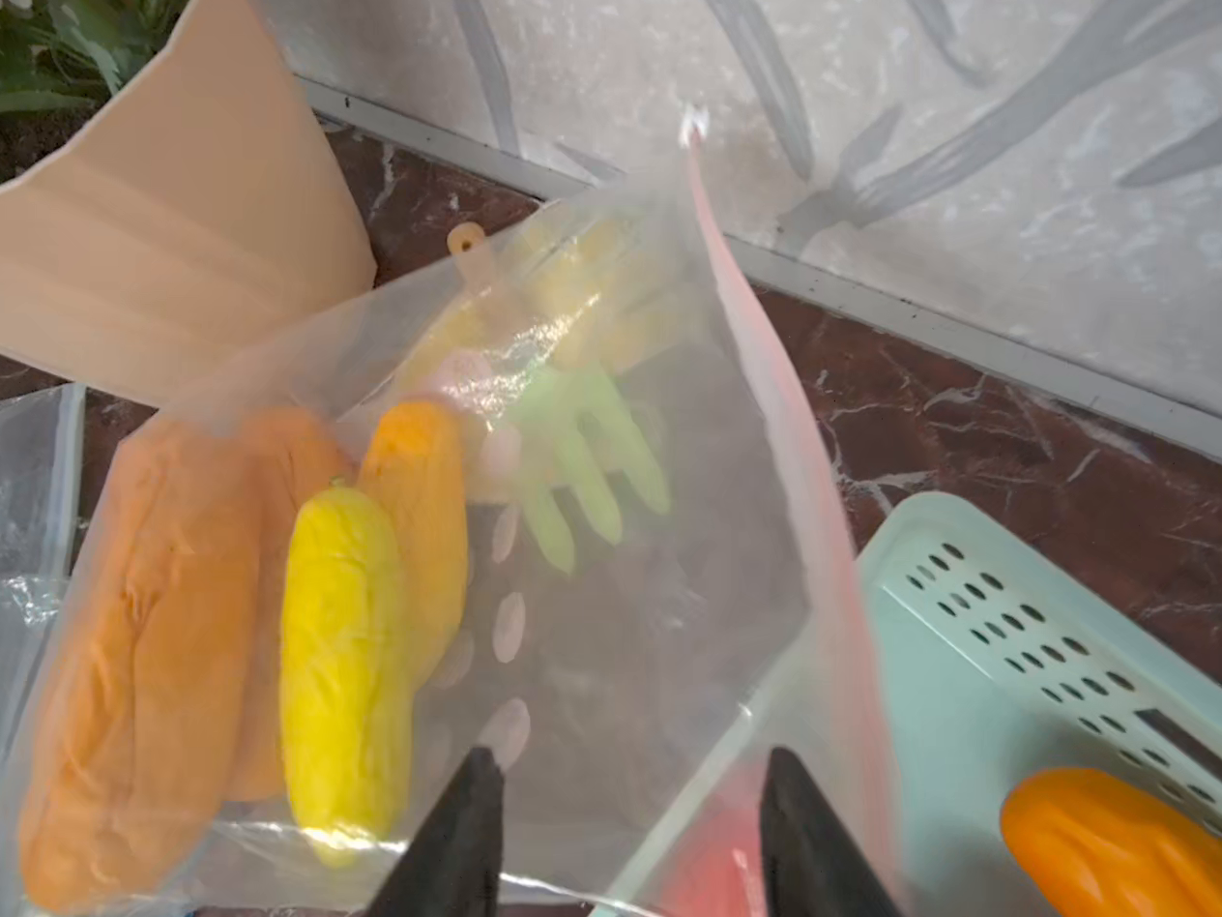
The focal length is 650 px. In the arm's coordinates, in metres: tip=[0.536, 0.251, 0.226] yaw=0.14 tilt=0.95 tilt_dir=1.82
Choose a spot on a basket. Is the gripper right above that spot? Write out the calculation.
Basket: pixel (1029, 682)
Where the gripper would land: (704, 770)
Offset right in the image ≈ 0.129 m
Offset up in the image ≈ 0.030 m
Image right, in the arm's axes = (cos(yaw), sin(yaw)) = (cos(0.14), sin(0.14)) = (0.990, 0.140)
Image up, in the arm's axes = (-sin(yaw), cos(yaw)) = (-0.140, 0.990)
Move = offset right × image right + offset up × image up = 0.129 × (0.990, 0.140) + 0.030 × (-0.140, 0.990) = (0.124, 0.048) m
Goal = tip + move = (0.536, 0.251) + (0.124, 0.048) = (0.660, 0.299) m
Distance to move = √(0.124² + 0.048²) = 0.133 m
Lined up (within 0.02 m)? 0.133 ≥ 0.02, so no
